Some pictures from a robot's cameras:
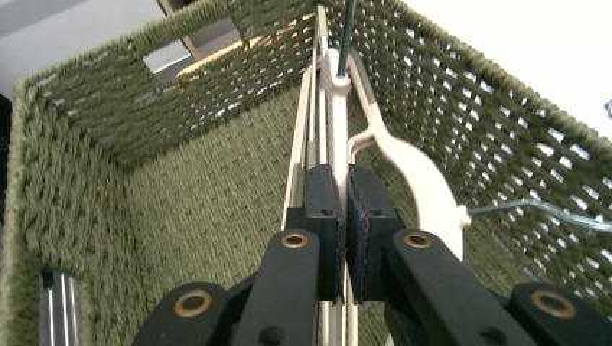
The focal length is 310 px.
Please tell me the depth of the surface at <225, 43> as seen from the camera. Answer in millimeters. From the viewpoint of this photo, the surface at <225, 43> is 1462mm away.
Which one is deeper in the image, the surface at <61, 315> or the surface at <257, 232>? Out of the surface at <257, 232> and the surface at <61, 315>, the one further from the camera is the surface at <257, 232>.
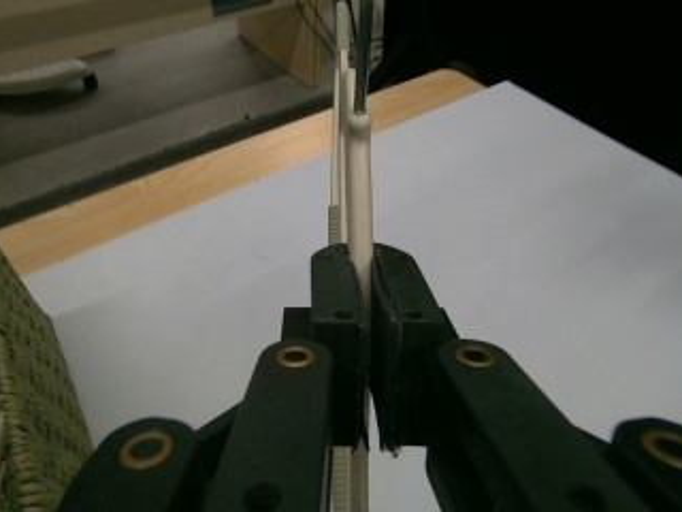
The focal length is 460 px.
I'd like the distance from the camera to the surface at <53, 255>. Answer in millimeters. The distance between the camera and the surface at <53, 255> comes out to 416mm.
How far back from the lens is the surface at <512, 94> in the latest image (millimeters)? The camera is separated from the surface at <512, 94> in the latest image by 622mm.
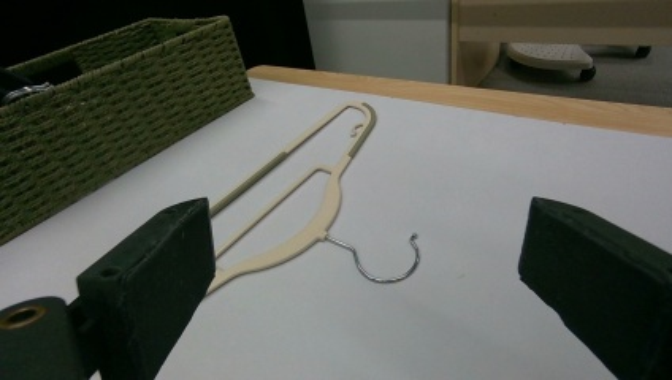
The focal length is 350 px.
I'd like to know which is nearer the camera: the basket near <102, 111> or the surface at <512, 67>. The basket near <102, 111> and the surface at <512, 67> differ in depth, and the closer of them is the basket near <102, 111>.
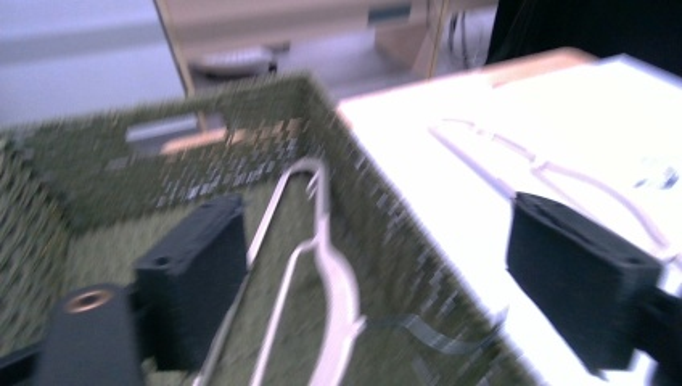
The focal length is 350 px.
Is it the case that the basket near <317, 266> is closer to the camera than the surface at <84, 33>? yes
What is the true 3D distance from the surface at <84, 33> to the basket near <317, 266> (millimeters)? In the real scene, the surface at <84, 33> and the basket near <317, 266> are separated by 1251mm, point to point.
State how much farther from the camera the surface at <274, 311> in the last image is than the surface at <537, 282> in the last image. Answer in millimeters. Taking the surface at <537, 282> in the last image as the reference, the surface at <274, 311> in the last image is farther away by 202mm.
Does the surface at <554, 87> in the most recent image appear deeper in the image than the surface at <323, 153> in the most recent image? yes
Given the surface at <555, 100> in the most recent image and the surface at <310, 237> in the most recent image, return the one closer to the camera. From the camera's viewpoint, the closer of the surface at <555, 100> in the most recent image and the surface at <310, 237> in the most recent image is the surface at <310, 237> in the most recent image.
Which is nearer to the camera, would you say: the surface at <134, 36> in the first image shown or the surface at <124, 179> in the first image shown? Comparing how far the surface at <134, 36> in the first image shown and the surface at <124, 179> in the first image shown are from the camera, the nearer is the surface at <134, 36> in the first image shown.
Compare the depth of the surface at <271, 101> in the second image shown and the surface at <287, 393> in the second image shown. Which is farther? Of the surface at <271, 101> in the second image shown and the surface at <287, 393> in the second image shown, the one farther from the camera is the surface at <271, 101> in the second image shown.
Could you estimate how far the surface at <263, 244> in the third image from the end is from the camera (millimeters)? Relative to the camera, the surface at <263, 244> in the third image from the end sits at a depth of 421mm.
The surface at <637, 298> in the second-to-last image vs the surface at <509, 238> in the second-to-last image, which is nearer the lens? Comparing the surface at <637, 298> in the second-to-last image with the surface at <509, 238> in the second-to-last image, the nearer to the camera is the surface at <637, 298> in the second-to-last image.
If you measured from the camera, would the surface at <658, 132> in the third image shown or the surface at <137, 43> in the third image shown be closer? Looking at the surface at <658, 132> in the third image shown and the surface at <137, 43> in the third image shown, what sits nearer the lens is the surface at <658, 132> in the third image shown.
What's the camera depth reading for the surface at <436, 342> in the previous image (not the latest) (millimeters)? The distance between the lens and the surface at <436, 342> in the previous image (not the latest) is 202mm.
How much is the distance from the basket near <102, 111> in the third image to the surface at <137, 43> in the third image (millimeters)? The basket near <102, 111> in the third image and the surface at <137, 43> in the third image sit about 300mm from each other.
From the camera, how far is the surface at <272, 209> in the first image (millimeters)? The z-distance from the camera to the surface at <272, 209> in the first image is 267mm.
